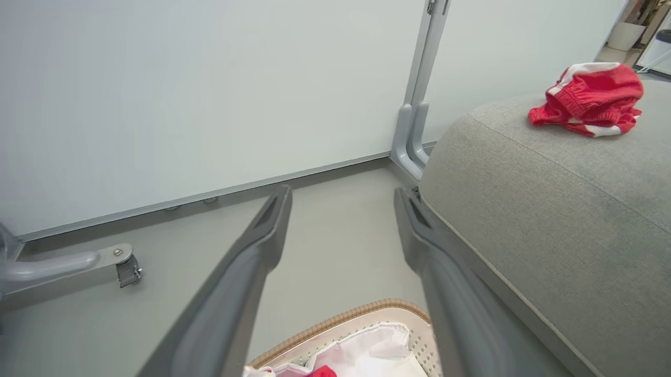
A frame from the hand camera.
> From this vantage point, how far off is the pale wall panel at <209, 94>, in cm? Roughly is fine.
51
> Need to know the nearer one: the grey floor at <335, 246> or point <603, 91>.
point <603, 91>
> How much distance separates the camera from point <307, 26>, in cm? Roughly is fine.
52
